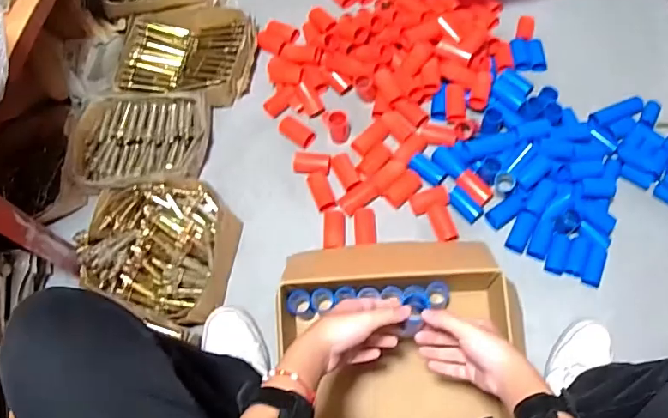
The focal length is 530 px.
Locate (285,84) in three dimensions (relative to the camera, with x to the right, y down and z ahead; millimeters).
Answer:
(-81, -193, 812)

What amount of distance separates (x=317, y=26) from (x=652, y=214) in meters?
0.618

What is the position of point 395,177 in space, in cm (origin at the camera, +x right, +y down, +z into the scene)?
(8.7, -4.4, 74.5)

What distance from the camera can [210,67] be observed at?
842 mm

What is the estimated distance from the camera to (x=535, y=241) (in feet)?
2.296

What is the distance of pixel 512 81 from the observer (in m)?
0.785

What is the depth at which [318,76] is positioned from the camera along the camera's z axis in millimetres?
810

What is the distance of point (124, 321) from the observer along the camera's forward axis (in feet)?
1.165

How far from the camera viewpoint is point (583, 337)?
2.036 ft

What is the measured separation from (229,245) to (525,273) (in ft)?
1.364

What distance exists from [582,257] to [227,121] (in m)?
0.579

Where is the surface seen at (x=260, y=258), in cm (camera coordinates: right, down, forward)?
(-10.5, 6.8, 75.0)

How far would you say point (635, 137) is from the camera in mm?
732

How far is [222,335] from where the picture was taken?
2.168 feet

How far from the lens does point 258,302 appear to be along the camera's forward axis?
718mm

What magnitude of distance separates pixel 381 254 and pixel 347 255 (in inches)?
1.87
